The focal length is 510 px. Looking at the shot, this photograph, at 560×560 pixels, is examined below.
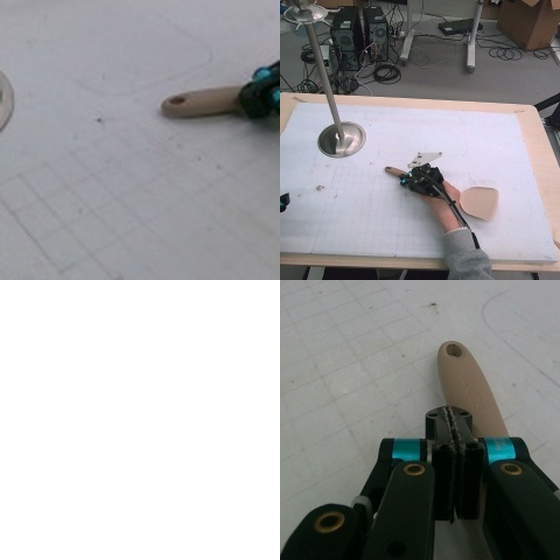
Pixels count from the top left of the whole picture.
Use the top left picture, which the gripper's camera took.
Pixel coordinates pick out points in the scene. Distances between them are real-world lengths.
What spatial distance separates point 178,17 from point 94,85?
6.56 inches

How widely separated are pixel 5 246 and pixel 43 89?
0.497ft

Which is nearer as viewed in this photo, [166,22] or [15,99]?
[15,99]

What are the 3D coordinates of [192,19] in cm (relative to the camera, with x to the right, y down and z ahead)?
(5.3, -12.4, 52.6)

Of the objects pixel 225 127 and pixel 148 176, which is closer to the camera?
pixel 148 176

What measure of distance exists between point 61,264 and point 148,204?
70 millimetres

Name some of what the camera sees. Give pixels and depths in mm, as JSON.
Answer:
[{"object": "handle", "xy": [199, 101], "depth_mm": 384}]

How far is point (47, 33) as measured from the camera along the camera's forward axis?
45.3 centimetres

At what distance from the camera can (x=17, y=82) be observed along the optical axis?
385mm

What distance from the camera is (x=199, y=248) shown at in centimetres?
29.1

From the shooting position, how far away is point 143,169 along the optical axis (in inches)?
13.17

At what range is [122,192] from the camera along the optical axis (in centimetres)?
31.4

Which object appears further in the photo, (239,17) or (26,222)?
(239,17)

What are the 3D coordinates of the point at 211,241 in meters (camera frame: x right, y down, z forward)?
(0.040, 0.058, 0.297)

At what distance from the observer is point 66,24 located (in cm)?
47.3

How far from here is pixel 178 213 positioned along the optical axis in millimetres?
309

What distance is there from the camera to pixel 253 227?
312mm

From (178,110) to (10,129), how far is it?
12.4 centimetres
